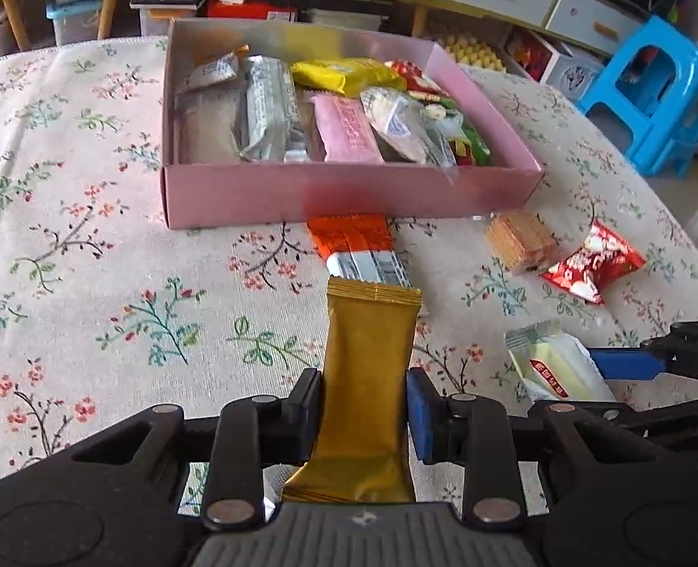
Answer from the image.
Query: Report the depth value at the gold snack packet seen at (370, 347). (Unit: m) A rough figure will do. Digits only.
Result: 0.14
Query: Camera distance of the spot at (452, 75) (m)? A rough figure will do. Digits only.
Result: 0.37
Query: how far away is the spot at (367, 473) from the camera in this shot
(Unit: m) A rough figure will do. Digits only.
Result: 0.13
